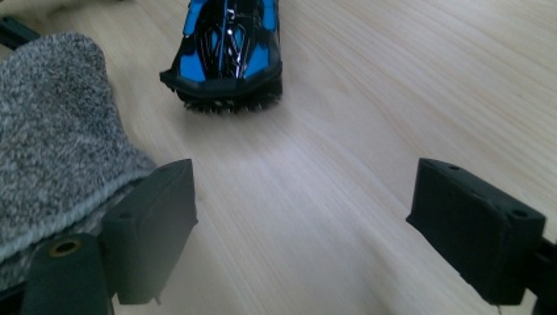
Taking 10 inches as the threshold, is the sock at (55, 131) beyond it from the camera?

No.

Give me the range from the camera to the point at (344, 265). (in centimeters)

12.9 centimeters.

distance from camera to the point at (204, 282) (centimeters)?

13.1 centimeters.

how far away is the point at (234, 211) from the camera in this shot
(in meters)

0.148 meters.

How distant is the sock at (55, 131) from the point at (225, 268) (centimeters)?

10.9 centimeters.

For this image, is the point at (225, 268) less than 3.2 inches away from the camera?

No.

